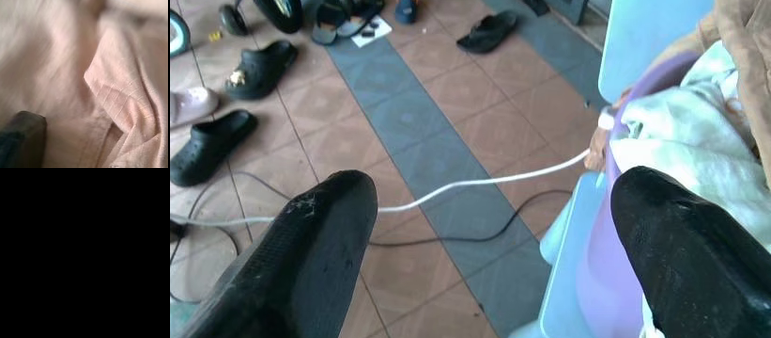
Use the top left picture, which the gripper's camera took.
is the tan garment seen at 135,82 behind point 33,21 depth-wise No.
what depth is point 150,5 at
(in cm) Around 12.3 cm.
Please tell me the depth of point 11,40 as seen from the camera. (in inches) Around 4.8 in.
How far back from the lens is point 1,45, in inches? Around 4.7 in.
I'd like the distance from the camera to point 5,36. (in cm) Around 12.2 cm.
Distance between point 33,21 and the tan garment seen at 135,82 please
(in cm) Around 5.8 cm.
